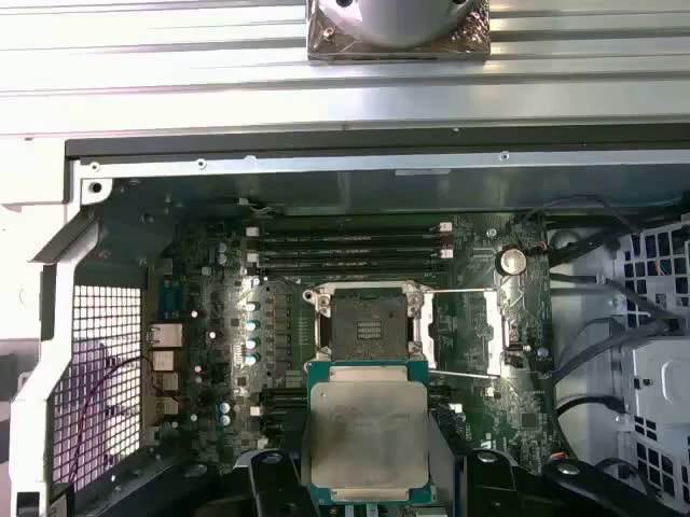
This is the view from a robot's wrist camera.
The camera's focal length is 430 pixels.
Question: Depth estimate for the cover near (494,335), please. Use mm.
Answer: 332 millimeters

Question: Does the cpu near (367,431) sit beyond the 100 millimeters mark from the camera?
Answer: yep

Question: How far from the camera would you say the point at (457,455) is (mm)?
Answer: 116 millimeters

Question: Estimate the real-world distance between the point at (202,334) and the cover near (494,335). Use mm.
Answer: 228 millimeters

